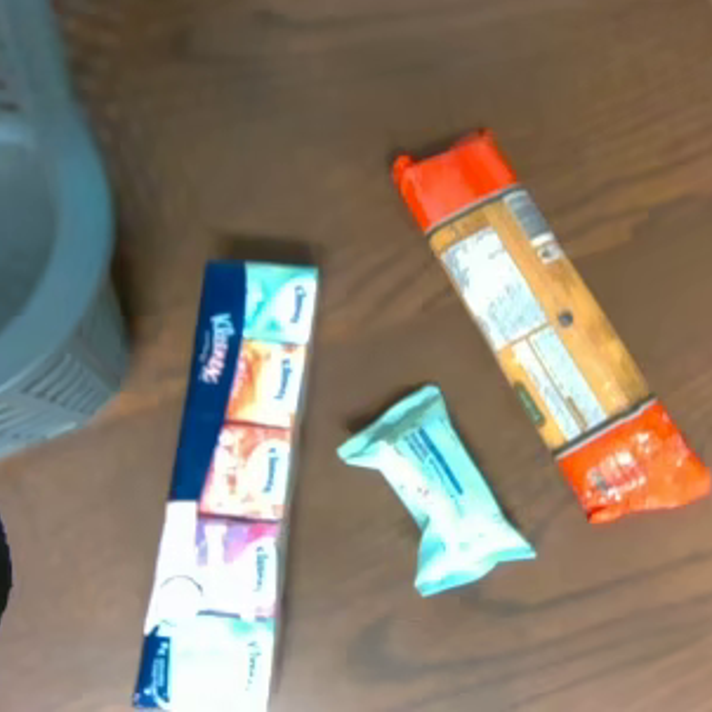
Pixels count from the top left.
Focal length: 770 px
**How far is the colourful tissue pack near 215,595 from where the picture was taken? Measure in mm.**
435 mm from the camera.

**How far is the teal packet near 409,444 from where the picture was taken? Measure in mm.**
490 mm from the camera.

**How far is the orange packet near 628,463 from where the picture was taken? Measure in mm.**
511 mm from the camera.

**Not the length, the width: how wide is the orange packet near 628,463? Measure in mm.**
I'd put it at 84 mm.

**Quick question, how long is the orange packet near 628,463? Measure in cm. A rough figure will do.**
29 cm.

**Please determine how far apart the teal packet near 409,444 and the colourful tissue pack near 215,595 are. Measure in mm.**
I'd say 144 mm.

